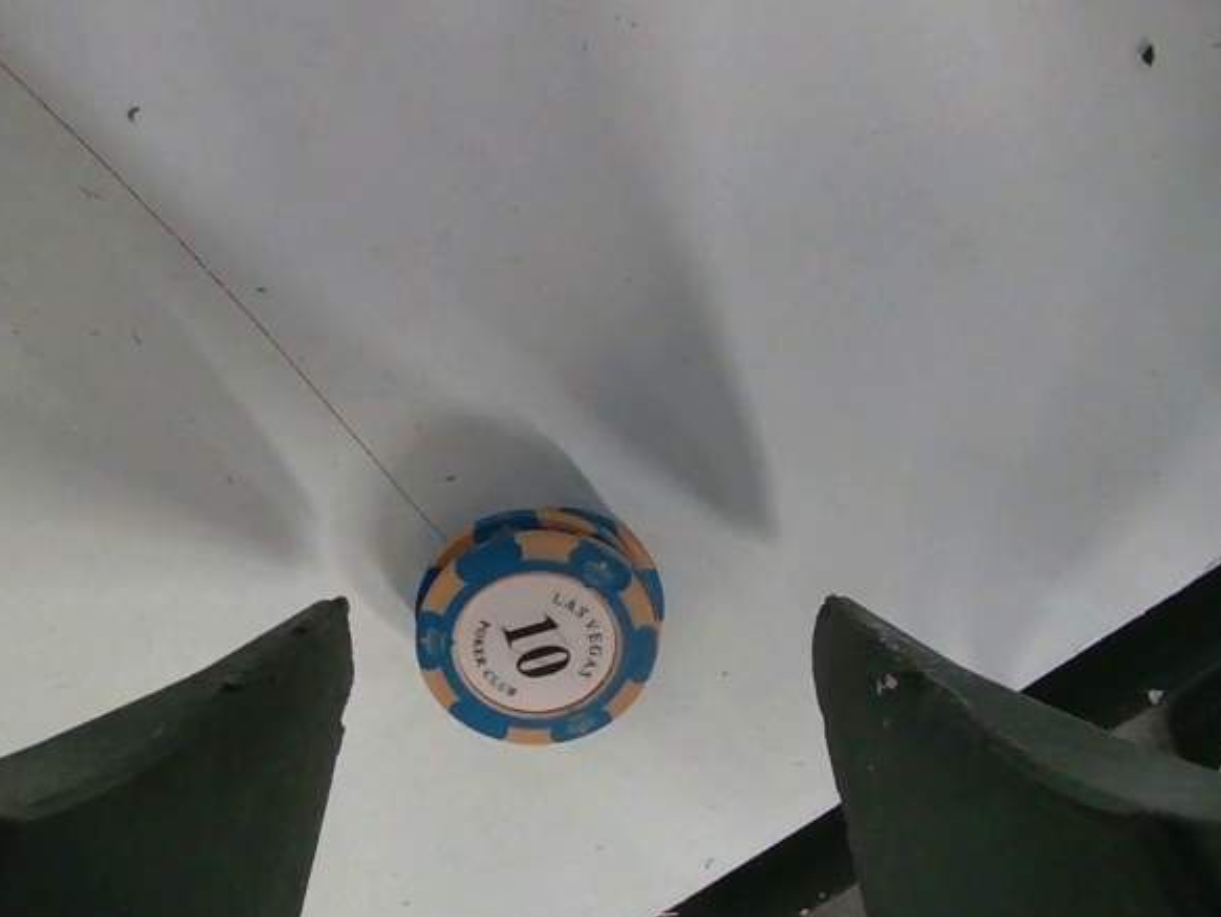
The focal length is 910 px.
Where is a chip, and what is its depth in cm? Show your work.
Position in the image: (533, 620)
Endpoints: (418, 635), (659, 635)
Span in pixels = 659 - 418 = 241 px
Actual span ≈ 4.0 cm
Depth = focal length · actual span / span in pixels = 910 · 4.0 / 241 = 15.1 cm
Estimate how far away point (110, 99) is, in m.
0.129
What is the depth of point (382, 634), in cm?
16.6
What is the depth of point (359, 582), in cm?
16.2
